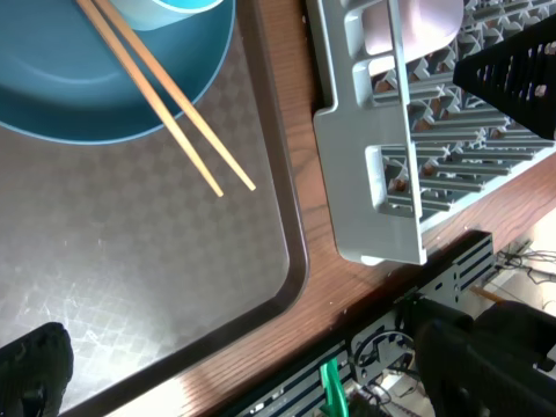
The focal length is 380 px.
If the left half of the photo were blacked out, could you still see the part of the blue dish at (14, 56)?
No
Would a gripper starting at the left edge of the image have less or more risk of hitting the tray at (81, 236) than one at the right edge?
More
